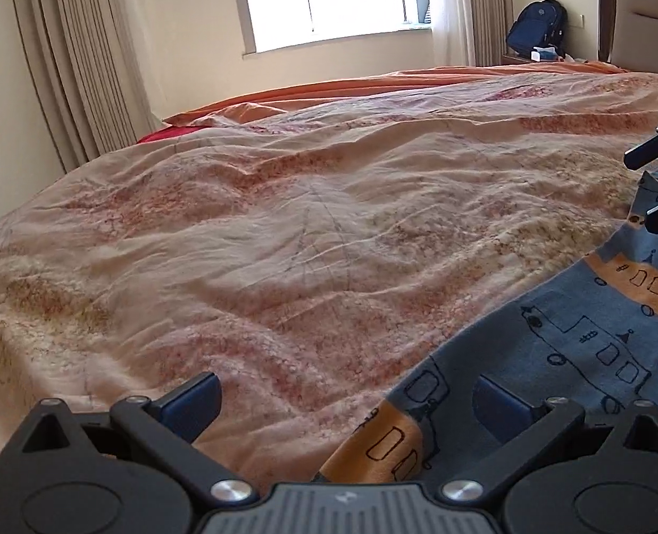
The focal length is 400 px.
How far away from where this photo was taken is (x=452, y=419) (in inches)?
6.24

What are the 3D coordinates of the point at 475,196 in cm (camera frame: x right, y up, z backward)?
(12.6, 6.2, -32.2)

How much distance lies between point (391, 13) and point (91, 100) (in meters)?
2.36

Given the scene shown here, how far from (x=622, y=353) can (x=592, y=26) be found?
2.37 m

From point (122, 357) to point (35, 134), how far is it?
2.30 meters

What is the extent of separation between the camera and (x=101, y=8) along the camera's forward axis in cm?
157.2

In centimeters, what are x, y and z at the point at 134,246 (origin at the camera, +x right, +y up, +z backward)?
(-15.5, 1.7, -28.8)

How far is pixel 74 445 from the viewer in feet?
0.21

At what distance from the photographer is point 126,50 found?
5.766 ft

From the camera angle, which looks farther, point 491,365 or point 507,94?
point 507,94

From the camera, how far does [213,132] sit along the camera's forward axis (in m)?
0.52

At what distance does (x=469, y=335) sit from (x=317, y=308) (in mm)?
92

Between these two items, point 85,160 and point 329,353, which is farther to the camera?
point 85,160

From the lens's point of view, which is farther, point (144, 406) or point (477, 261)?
point (477, 261)

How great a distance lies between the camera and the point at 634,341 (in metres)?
0.17

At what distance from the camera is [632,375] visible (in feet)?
0.50

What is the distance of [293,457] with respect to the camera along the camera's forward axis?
6.44 inches

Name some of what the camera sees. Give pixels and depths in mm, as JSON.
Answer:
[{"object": "orange sheet", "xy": [343, 89], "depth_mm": 1088}, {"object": "pink floral quilt", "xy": [290, 243], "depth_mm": 291}, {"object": "blue pants", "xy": [625, 349], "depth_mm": 166}, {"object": "dark backpack", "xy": [538, 27], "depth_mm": 1762}]
